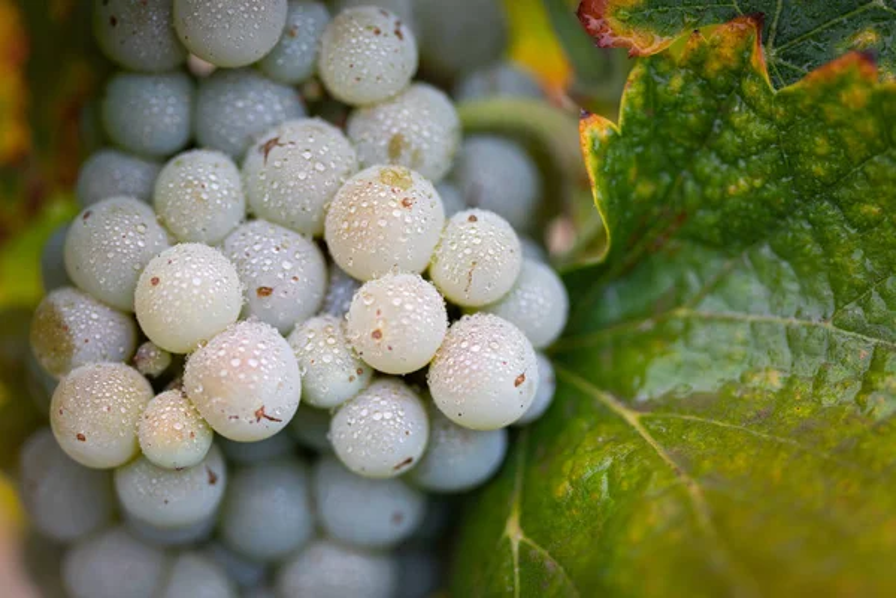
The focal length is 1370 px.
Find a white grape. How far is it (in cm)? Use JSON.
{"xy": [245, 381], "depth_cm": 16.8}
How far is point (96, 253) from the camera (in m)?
0.181
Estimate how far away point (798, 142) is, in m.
0.180
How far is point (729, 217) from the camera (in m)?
0.194
